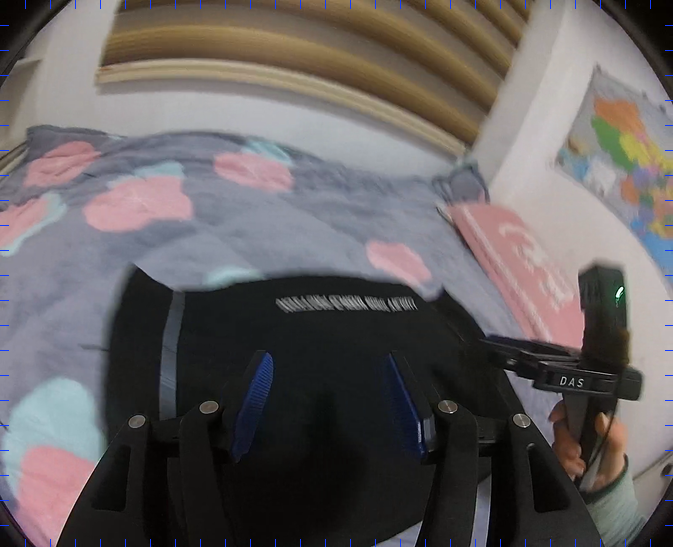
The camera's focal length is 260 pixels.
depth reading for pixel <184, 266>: 34.5 cm.
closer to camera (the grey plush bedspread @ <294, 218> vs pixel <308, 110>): The grey plush bedspread @ <294, 218>.
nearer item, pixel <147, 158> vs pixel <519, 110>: Pixel <147, 158>.
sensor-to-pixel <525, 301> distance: 57.6 cm.
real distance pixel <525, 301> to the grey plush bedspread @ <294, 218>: 65.2 cm.
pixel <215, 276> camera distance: 35.7 cm.
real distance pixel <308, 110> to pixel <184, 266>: 65.1 cm.
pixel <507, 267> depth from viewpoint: 65.0 cm.
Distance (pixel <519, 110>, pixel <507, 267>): 68.2 cm.
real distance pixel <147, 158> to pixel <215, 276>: 47.3 cm.
